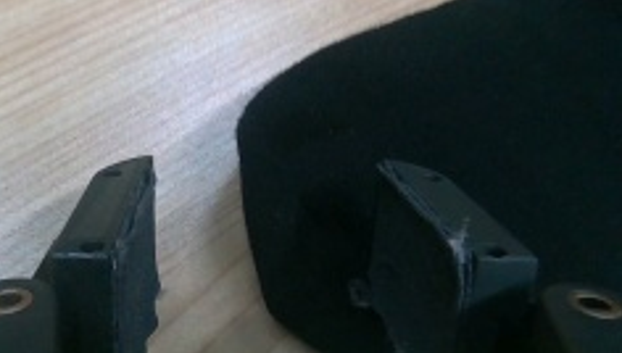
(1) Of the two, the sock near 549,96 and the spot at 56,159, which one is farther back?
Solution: sock near 549,96
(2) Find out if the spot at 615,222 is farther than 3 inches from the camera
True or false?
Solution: True
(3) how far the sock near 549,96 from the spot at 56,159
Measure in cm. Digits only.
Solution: 11.7
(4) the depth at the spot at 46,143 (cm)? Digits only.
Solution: 10.9
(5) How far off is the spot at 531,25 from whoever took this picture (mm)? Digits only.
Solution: 161
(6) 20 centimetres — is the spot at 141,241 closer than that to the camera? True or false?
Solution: True
